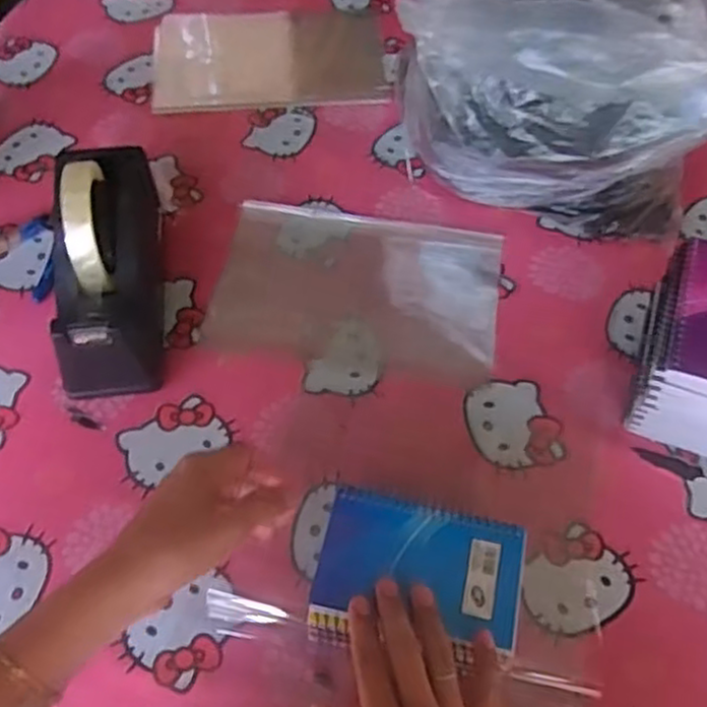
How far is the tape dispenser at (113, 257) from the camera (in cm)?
61.6
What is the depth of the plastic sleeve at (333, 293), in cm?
68.6
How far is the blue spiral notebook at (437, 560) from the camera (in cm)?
48.8
